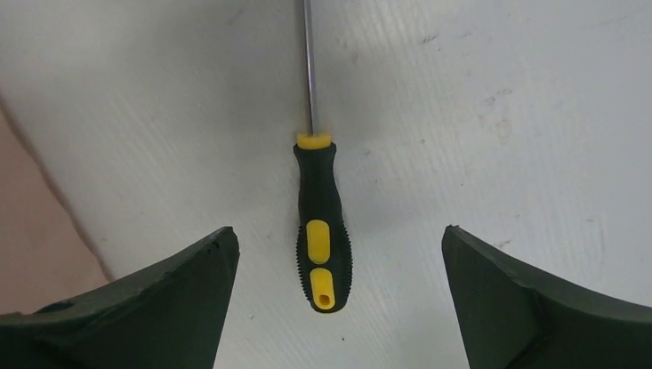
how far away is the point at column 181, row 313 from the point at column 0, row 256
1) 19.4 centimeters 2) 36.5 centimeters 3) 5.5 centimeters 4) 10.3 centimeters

1)

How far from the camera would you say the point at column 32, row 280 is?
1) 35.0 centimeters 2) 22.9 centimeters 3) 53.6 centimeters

2)

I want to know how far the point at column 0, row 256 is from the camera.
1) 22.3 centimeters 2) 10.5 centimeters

1)

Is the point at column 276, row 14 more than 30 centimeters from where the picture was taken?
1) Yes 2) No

2)

